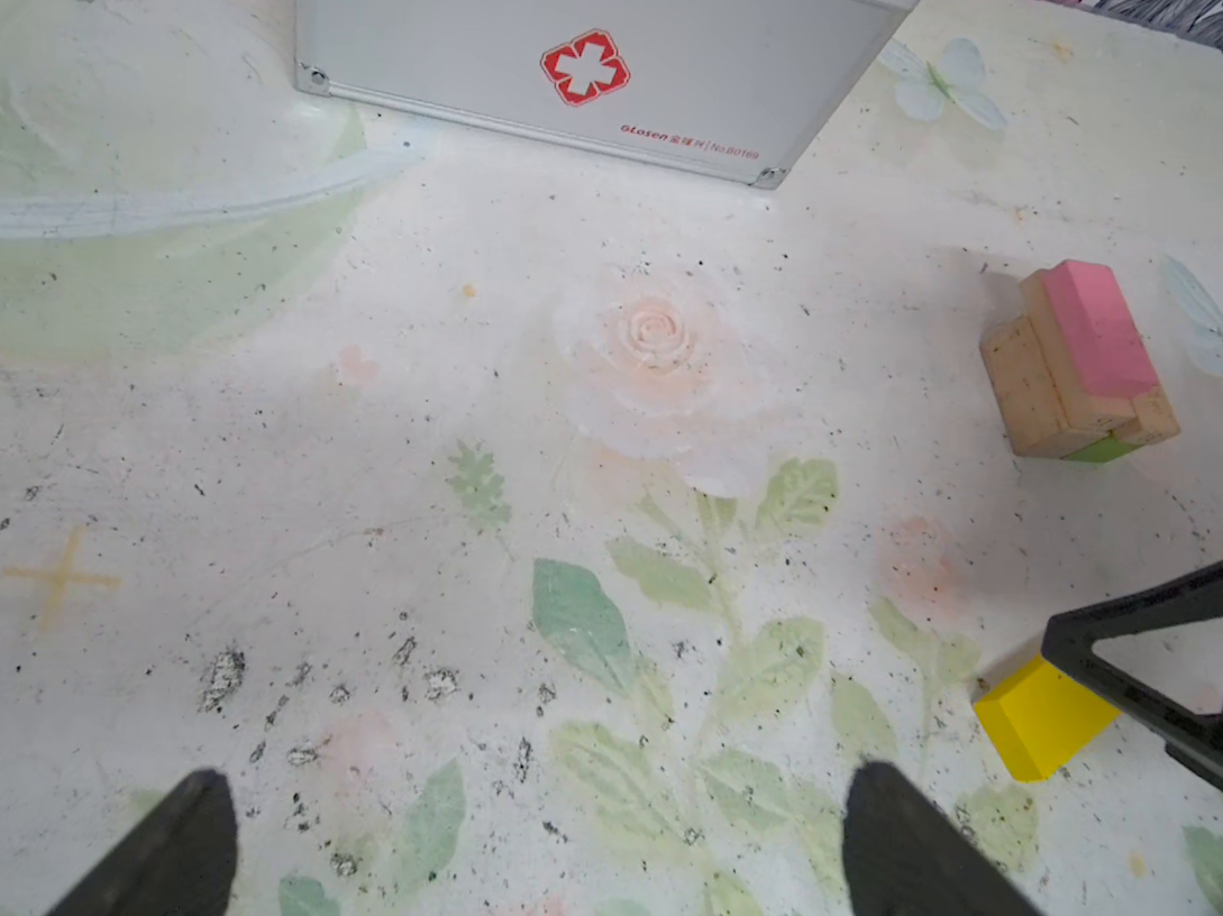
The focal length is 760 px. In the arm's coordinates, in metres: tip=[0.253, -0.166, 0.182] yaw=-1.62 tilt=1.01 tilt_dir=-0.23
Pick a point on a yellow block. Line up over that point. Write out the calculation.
Yellow block: at (1040, 714)
Where the gripper would land: (389, 837)
Offset right in the picture ≈ 0.251 m
Offset up in the picture ≈ 0.036 m
Picture right, in the arm's axes = (cos(yaw), sin(yaw)) = (cos(-1.62), sin(-1.62)) = (-0.049, -0.999)
Picture up, in the arm's axes = (-sin(yaw), cos(yaw)) = (0.999, -0.049)
Move = offset right · picture right + offset up · picture up = 0.251 · (-0.049, -0.999) + 0.036 · (0.999, -0.049) = (0.024, -0.253) m
New position = tip + move = (0.253, -0.166) + (0.024, -0.253) = (0.277, -0.419) m
Length of the move = √(0.024² + (-0.253)²) = 0.254 m
Lined up before the move (within 0.02 m)? 0.254 ≥ 0.02, so no
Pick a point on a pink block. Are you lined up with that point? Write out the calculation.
Pink block: at (1115, 368)
Where the gripper would land: (389, 837)
Offset right in the picture ≈ 0.299 m
Offset up in the picture ≈ 0.167 m
Picture right, in the arm's axes = (cos(yaw), sin(yaw)) = (cos(-1.62), sin(-1.62)) = (-0.049, -0.999)
Picture up, in the arm's axes = (-sin(yaw), cos(yaw)) = (0.999, -0.049)
Move = offset right · picture right + offset up · picture up = 0.299 · (-0.049, -0.999) + 0.167 · (0.999, -0.049) = (0.152, -0.307) m
New position = tip + move = (0.253, -0.166) + (0.152, -0.307) = (0.405, -0.473) m
Length of the move = √(0.152² + (-0.307)²) = 0.343 m
Lined up (within 0.02 m)? 0.343 ≥ 0.02, so no
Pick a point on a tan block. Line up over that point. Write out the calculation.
Tan block: at (1040, 433)
Where the gripper would land: (389, 837)
Offset right in the picture ≈ 0.295 m
Offset up in the picture ≈ 0.155 m
Picture right, in the arm's axes = (cos(yaw), sin(yaw)) = (cos(-1.62), sin(-1.62)) = (-0.049, -0.999)
Picture up, in the arm's axes = (-sin(yaw), cos(yaw)) = (0.999, -0.049)
Move = offset right · picture right + offset up · picture up = 0.295 · (-0.049, -0.999) + 0.155 · (0.999, -0.049) = (0.140, -0.302) m
New position = tip + move = (0.253, -0.166) + (0.140, -0.302) = (0.393, -0.468) m
Length of the move = √(0.140² + (-0.302)²) = 0.333 m
Lined up before the move (within 0.02 m)? 0.333 ≥ 0.02, so no
